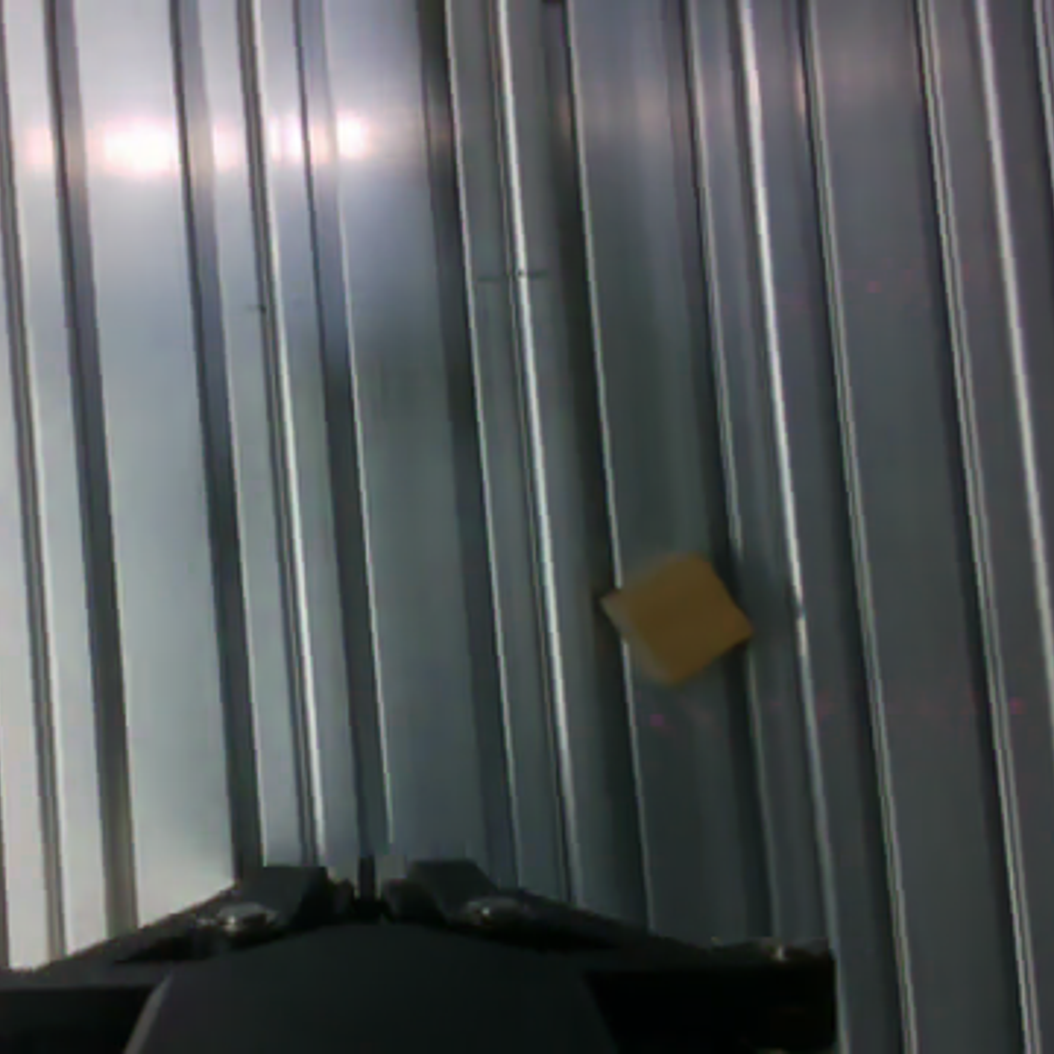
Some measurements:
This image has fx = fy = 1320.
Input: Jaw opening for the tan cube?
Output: 32 millimeters
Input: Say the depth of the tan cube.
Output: 389 millimeters
